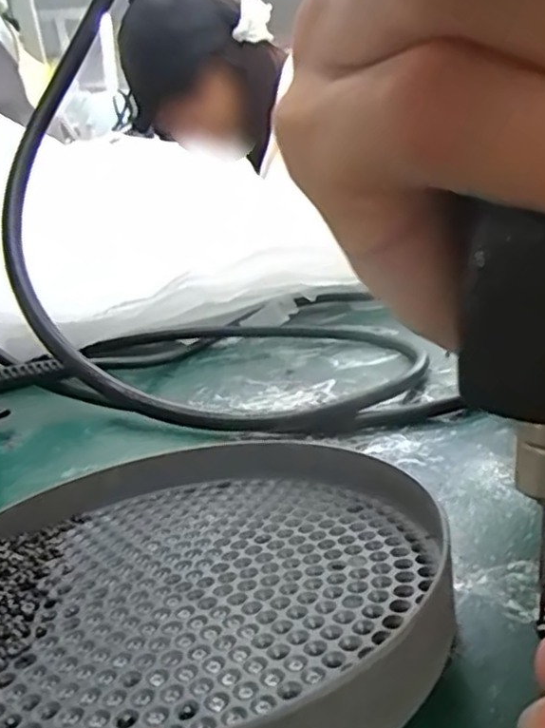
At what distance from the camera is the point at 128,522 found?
0.18 m

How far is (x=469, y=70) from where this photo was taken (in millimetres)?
79

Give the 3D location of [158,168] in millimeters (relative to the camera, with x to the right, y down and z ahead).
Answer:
(-160, -274, 983)

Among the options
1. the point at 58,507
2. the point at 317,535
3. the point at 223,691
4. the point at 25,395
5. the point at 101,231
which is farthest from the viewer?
the point at 101,231

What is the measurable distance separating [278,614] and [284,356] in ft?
0.86

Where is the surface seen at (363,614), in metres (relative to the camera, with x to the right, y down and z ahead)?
(0.017, 0.048, 0.125)

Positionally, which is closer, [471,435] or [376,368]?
[471,435]

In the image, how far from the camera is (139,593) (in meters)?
0.14

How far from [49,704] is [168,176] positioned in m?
0.96

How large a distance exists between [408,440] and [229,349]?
0.698 ft

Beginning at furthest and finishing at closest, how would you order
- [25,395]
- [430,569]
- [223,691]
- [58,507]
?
[25,395]
[58,507]
[430,569]
[223,691]

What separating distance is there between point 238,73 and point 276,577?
1.02 meters

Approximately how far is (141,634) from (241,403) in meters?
0.18

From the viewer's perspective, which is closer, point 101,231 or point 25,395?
point 25,395

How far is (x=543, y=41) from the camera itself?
7.6 cm

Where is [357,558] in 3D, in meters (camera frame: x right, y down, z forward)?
(0.019, 0.043, 0.144)

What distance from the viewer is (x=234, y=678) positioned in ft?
0.37

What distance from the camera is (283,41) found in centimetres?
103.2

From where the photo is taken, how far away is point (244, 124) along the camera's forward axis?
1092 millimetres

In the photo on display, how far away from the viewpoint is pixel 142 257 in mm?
1036

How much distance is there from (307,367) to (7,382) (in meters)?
0.14

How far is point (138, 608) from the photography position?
0.14m

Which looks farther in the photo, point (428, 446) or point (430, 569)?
point (428, 446)
